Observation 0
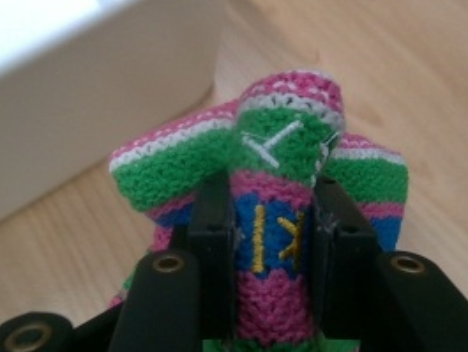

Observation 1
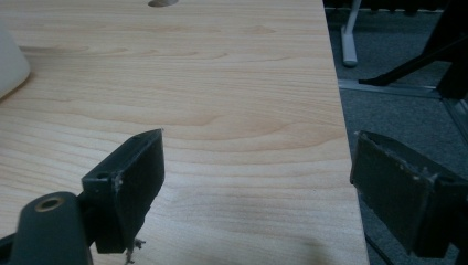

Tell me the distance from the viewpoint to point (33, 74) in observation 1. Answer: about 25.0 centimeters
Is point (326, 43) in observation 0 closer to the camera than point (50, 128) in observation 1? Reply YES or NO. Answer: NO
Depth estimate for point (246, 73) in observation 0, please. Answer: about 21.9 centimeters
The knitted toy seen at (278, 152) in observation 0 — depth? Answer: about 9.0 centimeters
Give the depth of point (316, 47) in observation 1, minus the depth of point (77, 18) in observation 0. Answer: 15.4 centimeters
